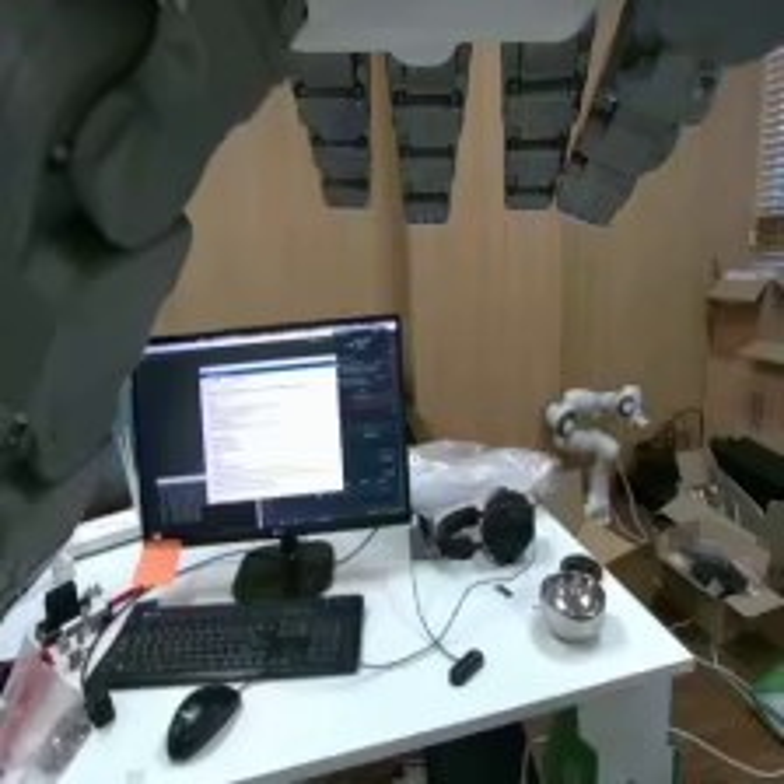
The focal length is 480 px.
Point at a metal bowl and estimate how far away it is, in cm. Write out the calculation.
Location: (572, 603)
Edge pixels: (544, 607), (603, 607)
Apparent size = 603 - 544 = 59 px
Real size ~ 10.1 cm
Distance from the camera = focal length * real size / apparent size = 480 * 10.1 / 59 = 82.2 cm
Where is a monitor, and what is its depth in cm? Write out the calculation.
Location: (285, 435)
Edge pixels: (137, 473), (402, 450)
Apparent size = sqrt((402 - 137)**2 + (473 - 450)**2) = 266 px
Real size ~ 54.2 cm
Distance from the camera = focal length * real size / apparent size = 480 * 54.2 / 266 = 97.8 cm
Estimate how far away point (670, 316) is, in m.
3.14
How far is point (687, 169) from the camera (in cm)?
303.4
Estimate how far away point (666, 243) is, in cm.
307.5
